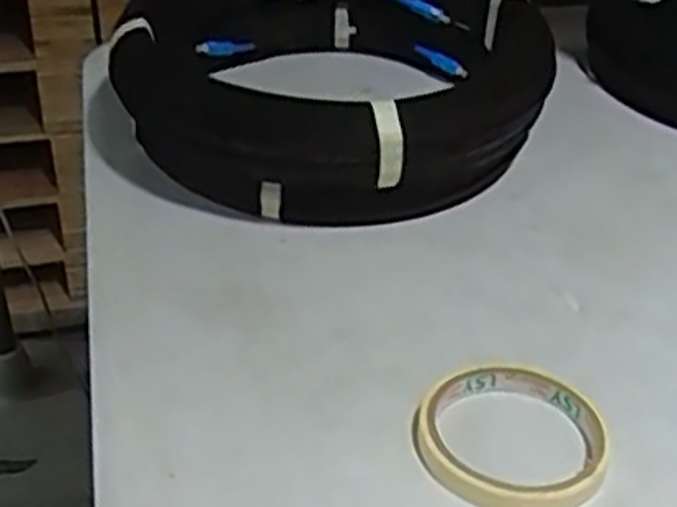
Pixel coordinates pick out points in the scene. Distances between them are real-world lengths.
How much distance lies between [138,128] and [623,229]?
325 mm

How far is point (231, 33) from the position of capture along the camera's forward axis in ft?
2.497

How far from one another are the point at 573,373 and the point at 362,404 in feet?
0.367

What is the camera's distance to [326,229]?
0.618 meters

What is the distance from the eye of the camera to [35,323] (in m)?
1.691

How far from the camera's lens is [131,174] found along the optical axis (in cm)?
66.6

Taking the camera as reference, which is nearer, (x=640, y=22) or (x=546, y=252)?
(x=546, y=252)

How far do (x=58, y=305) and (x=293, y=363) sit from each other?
4.220ft

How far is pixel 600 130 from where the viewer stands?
70.8 centimetres

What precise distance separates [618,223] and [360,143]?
18.5 cm

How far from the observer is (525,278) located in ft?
1.858

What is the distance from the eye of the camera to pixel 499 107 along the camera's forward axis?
0.601 metres

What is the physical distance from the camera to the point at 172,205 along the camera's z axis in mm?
632

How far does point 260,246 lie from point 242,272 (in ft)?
0.100

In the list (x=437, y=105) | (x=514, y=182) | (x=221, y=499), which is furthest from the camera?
(x=514, y=182)

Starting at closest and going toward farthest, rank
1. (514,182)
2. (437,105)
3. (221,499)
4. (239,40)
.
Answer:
1. (221,499)
2. (437,105)
3. (514,182)
4. (239,40)

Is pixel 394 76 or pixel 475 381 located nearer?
pixel 475 381

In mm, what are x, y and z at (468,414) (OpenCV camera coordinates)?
(65, 80, 493)

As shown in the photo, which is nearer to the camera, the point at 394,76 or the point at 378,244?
the point at 378,244

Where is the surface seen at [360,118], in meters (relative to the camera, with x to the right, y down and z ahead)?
(0.013, -0.077, 0.566)

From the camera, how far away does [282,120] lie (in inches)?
22.46

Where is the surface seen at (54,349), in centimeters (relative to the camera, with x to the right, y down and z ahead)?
(-43.8, 14.8, 152.9)

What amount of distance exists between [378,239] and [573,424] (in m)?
0.184
